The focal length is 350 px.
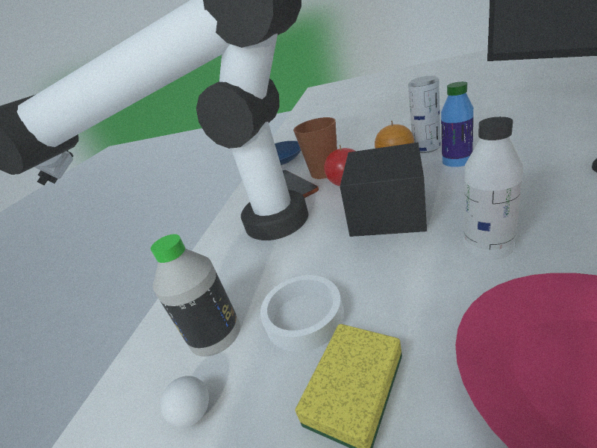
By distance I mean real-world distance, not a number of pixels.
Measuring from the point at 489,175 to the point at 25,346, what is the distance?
244.8 centimetres

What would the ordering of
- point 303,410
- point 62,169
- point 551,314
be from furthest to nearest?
point 62,169
point 551,314
point 303,410

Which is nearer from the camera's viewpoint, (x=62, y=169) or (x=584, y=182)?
(x=584, y=182)

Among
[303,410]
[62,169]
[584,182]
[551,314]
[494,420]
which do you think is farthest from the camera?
[62,169]

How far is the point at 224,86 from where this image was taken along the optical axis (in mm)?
436

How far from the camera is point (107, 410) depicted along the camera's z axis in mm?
361

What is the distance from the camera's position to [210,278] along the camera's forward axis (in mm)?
359

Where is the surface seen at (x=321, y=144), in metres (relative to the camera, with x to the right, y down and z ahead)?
(0.043, -0.149, 0.652)

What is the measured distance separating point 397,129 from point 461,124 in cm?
11.4

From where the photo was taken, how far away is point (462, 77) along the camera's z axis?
1.06 m

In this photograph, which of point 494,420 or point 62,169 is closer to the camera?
point 494,420

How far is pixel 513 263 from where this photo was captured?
39.4 cm

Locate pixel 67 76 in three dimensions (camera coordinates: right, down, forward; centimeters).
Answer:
(-29.4, -18.8, 44.3)

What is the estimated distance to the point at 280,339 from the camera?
36.2 centimetres

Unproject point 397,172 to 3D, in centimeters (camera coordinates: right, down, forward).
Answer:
(13.1, -6.9, 46.2)

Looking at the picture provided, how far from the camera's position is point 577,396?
0.27 meters

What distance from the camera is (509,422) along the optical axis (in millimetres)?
251

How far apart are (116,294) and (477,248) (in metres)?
2.23

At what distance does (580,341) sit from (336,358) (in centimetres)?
20.9

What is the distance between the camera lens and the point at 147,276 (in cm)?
223.2

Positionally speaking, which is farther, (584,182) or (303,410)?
(584,182)

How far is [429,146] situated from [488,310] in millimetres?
418
